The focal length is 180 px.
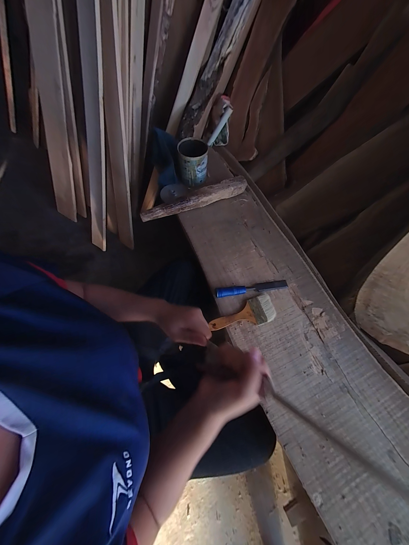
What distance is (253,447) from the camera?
452 mm

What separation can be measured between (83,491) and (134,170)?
3.191 ft

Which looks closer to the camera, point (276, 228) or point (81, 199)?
point (276, 228)

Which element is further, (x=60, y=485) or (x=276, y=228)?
(x=276, y=228)

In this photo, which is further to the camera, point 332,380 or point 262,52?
point 262,52

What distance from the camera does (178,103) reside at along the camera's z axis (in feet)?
2.296

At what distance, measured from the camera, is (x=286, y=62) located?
0.647m

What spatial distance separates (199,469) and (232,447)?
0.092m

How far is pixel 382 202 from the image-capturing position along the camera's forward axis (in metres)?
0.477

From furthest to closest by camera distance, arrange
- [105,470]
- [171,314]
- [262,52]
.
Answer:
1. [262,52]
2. [171,314]
3. [105,470]

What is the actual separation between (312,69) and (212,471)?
125.8 centimetres

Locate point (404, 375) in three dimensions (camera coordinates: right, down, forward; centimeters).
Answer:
(53.2, 27.4, 47.1)

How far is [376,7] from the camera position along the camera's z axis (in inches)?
20.82

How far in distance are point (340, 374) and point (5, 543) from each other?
22.63 inches

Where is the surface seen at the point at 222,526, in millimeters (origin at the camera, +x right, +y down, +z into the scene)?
(54, 739, 519)

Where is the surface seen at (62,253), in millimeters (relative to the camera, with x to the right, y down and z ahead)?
(-664, -88, 830)

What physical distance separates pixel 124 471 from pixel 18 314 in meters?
0.206

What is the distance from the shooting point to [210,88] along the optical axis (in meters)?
0.684

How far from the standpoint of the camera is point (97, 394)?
0.213 m

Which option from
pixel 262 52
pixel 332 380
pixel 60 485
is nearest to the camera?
pixel 60 485

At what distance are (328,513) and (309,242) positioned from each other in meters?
0.660

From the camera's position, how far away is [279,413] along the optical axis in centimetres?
40.6

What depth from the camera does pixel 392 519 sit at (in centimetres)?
34.6
